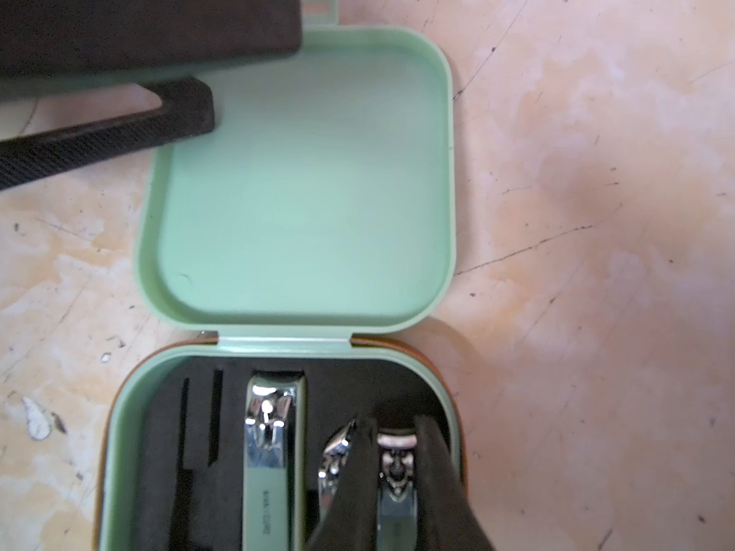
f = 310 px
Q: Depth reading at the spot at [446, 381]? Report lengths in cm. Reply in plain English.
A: The spot at [446, 381] has a depth from the camera of 11 cm.
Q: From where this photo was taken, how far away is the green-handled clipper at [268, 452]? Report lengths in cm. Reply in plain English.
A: By my estimate, the green-handled clipper at [268, 452] is 10 cm from the camera.
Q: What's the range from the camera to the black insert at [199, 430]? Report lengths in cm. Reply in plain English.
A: Along the camera's viewing axis, the black insert at [199, 430] is 11 cm out.
